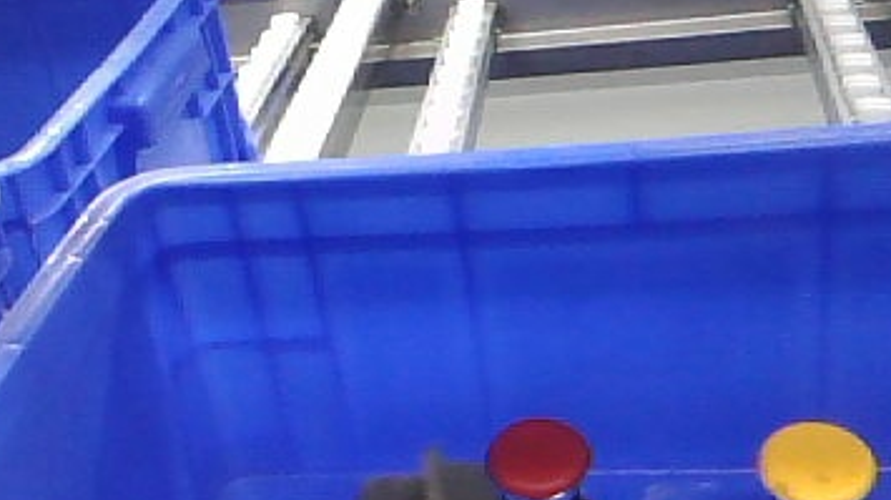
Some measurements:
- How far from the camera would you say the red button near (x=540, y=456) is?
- 18.0 inches
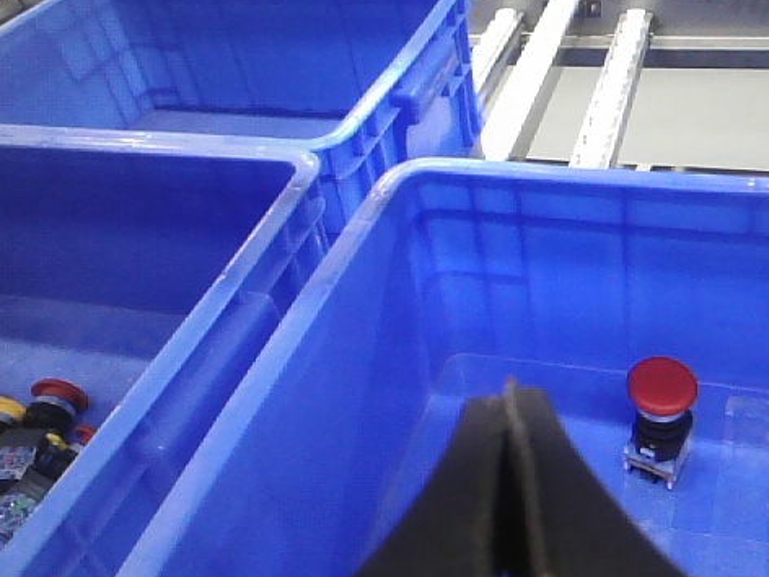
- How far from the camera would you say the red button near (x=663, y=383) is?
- 17.5 inches
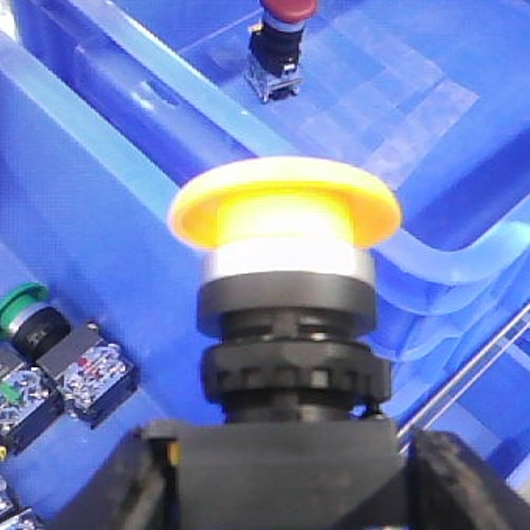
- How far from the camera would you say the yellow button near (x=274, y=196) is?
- 4.5 inches
